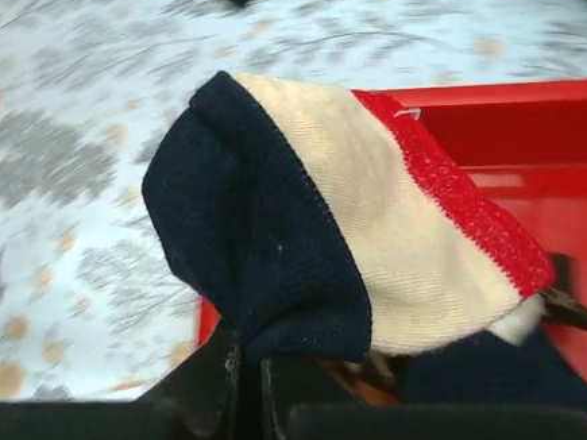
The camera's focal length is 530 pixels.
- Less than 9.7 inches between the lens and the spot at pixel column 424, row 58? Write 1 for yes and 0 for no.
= 0
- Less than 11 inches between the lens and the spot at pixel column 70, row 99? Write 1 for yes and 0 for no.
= 0
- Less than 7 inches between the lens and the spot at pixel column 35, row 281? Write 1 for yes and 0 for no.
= 0
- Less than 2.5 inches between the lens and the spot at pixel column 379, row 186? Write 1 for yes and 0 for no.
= 0
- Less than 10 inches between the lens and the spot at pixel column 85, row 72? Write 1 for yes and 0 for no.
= 0
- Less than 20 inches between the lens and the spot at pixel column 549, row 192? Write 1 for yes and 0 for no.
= 1
